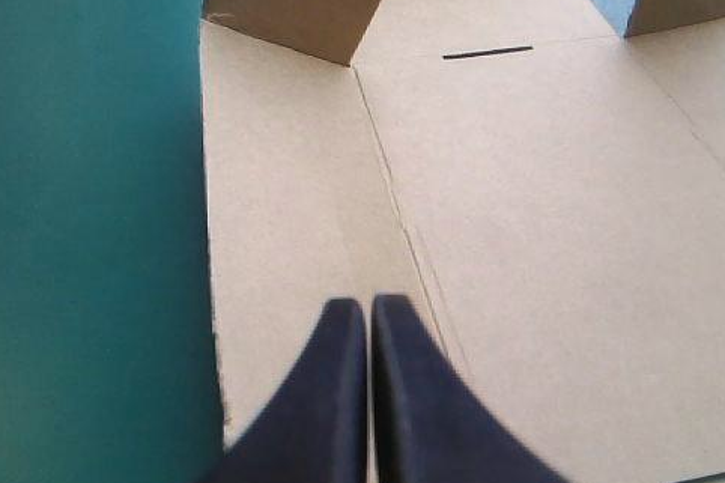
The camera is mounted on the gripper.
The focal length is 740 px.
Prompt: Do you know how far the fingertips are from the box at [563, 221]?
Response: 27.4 cm away.

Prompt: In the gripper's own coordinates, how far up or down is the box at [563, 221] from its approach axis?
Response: The gripper should go 9.2 cm down.

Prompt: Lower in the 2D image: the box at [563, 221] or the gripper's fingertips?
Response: The gripper's fingertips are lower in the 2D image.

